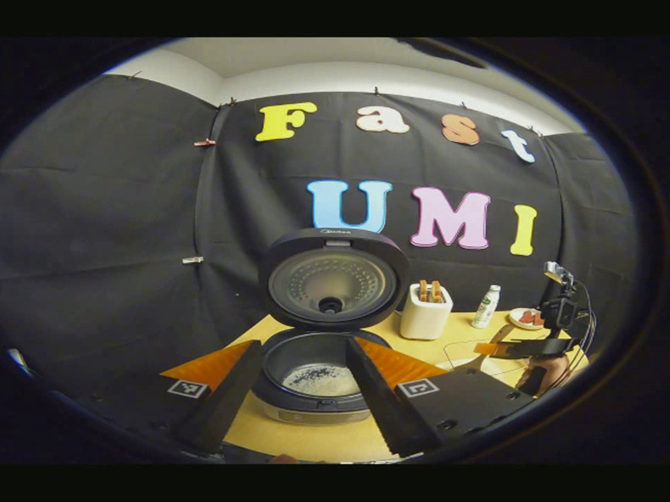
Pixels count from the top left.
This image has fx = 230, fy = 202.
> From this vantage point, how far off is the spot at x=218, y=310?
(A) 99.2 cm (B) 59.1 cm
A
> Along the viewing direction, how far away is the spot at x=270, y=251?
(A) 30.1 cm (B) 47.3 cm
A
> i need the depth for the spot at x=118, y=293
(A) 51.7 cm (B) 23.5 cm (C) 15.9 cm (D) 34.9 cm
A
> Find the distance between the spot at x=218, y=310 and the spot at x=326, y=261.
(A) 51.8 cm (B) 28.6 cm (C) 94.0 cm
C
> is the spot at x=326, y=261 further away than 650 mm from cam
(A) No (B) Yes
A
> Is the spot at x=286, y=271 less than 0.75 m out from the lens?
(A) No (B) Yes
B
